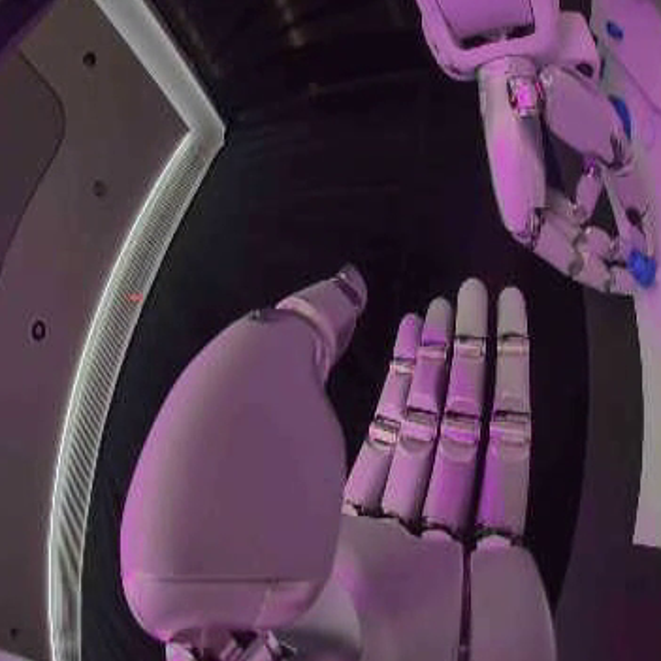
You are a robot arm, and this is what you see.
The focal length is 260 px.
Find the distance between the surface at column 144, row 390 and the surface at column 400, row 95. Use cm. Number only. 143.0
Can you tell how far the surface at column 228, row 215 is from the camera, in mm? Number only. 987
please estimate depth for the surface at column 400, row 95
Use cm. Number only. 93.6
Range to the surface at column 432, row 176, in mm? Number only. 718
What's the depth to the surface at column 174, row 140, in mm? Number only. 1060
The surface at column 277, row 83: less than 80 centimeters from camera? No.
